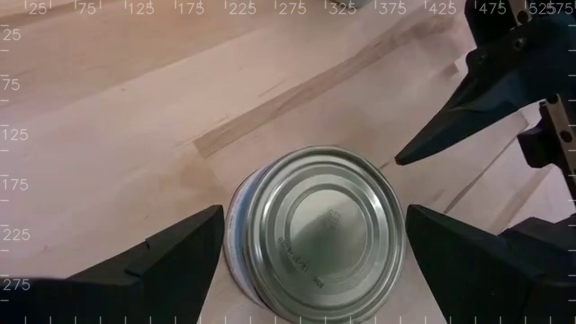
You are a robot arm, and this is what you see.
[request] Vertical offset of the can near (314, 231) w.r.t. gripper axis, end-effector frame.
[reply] Down: 0.5 inches
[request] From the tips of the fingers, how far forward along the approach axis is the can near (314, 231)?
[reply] 0.4 inches
